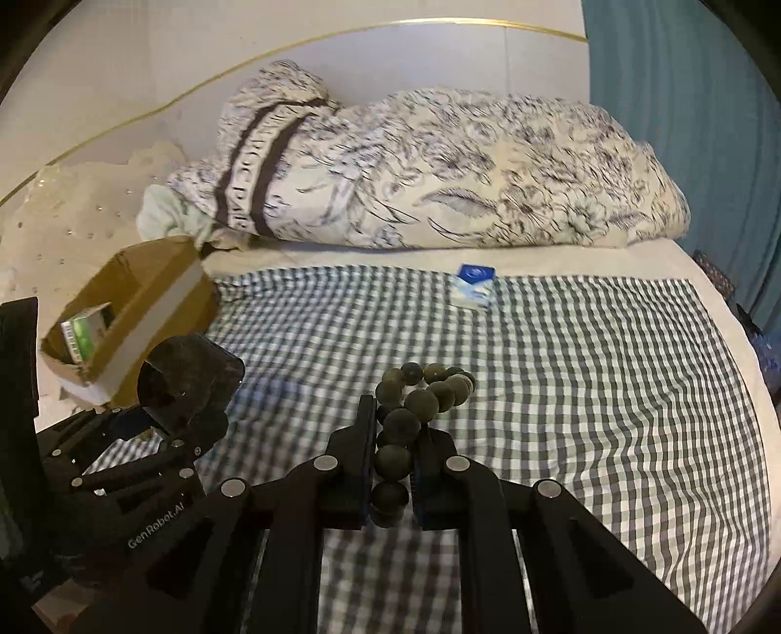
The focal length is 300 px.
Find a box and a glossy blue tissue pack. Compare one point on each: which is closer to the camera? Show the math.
Box: pixel (155, 285), depth ≈ 30.4 cm
Glossy blue tissue pack: pixel (470, 285), depth ≈ 40.1 cm
Depths: 30.4 < 40.1
Closer to the camera: box
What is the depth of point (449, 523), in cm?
6.2
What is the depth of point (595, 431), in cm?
23.9
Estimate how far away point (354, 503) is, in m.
0.065
